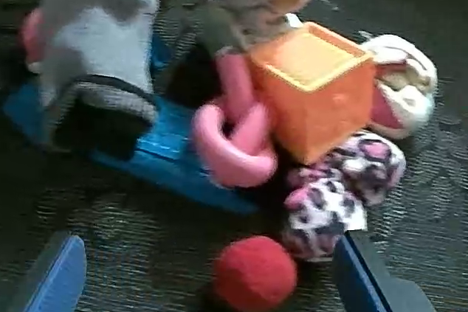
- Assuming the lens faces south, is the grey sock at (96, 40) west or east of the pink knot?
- East
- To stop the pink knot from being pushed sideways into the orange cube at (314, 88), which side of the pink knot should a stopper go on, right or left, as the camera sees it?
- Right
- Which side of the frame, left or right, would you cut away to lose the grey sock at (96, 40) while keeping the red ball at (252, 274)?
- Left
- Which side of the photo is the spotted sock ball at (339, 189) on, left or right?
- Right
